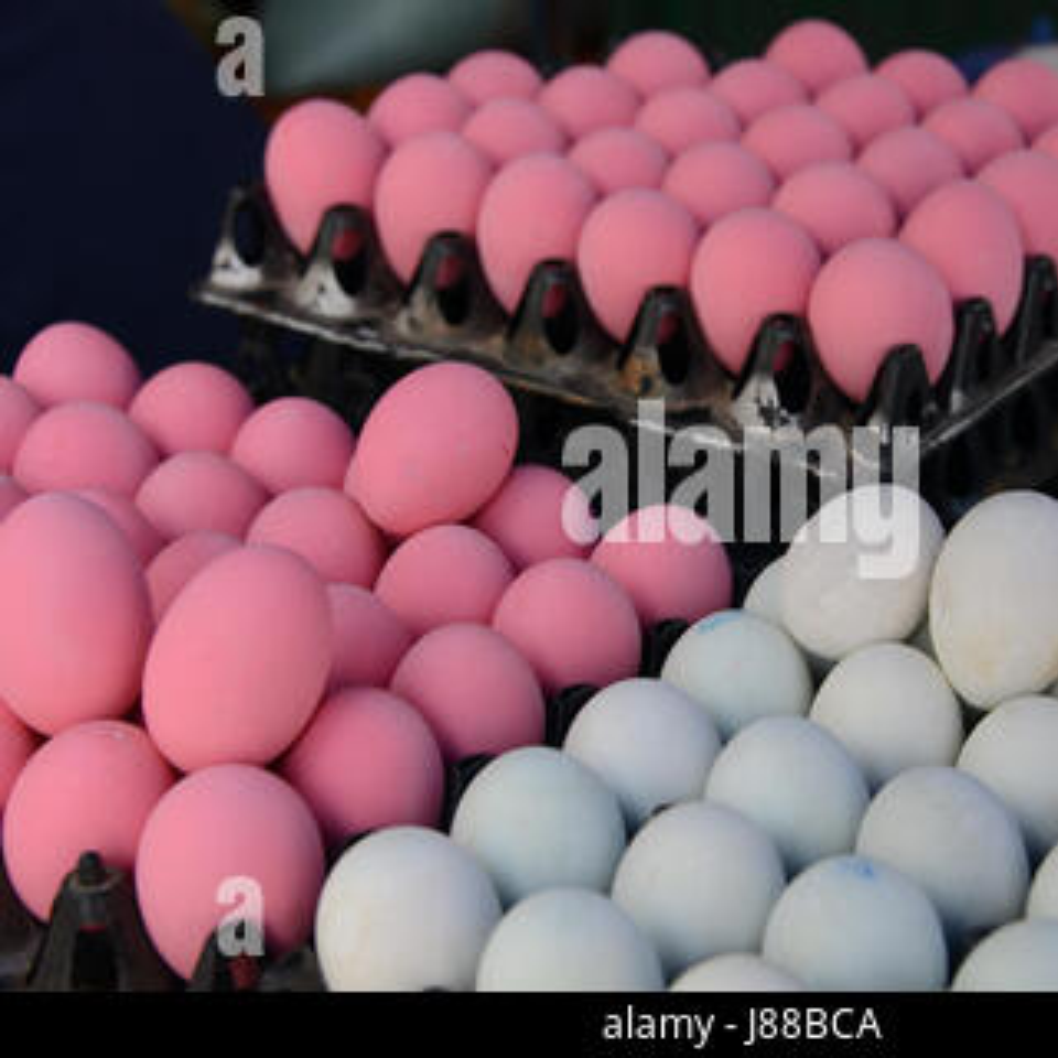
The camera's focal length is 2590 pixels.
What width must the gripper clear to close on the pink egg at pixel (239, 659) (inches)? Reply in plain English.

The span of the pink egg at pixel (239, 659) from edge to edge is 1.8 inches.

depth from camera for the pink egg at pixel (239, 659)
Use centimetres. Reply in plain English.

Relative to the camera, the pink egg at pixel (239, 659) sits at a depth of 67.4 centimetres.

